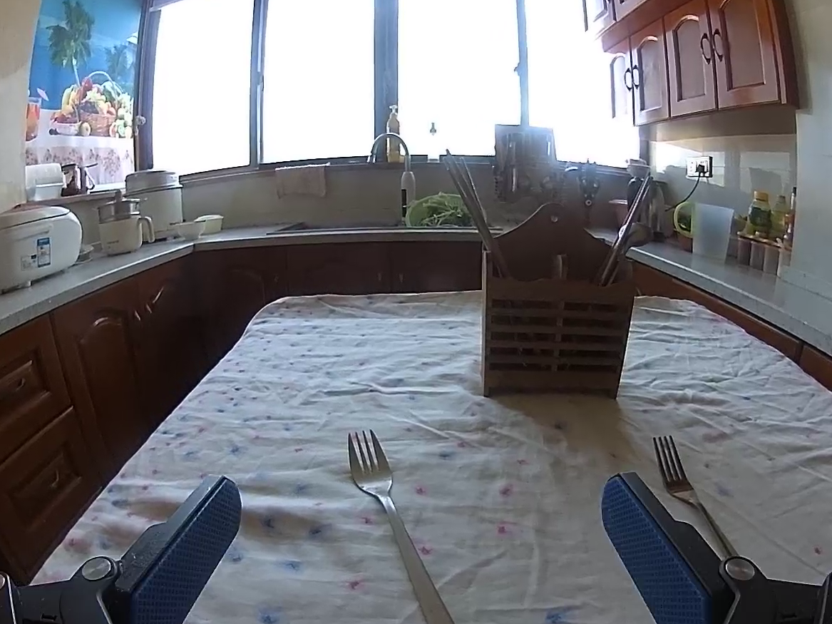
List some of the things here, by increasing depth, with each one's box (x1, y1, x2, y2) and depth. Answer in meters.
silver fork: [653, 436, 739, 558], 0.277 m
chopstick: [441, 150, 509, 277], 0.401 m
wooden utensil holder: [482, 252, 635, 398], 0.403 m
white electric kettle: [98, 190, 155, 255], 1.231 m
white rice cooker: [125, 170, 183, 240], 1.490 m
green leafy vegetable: [406, 193, 472, 227], 1.629 m

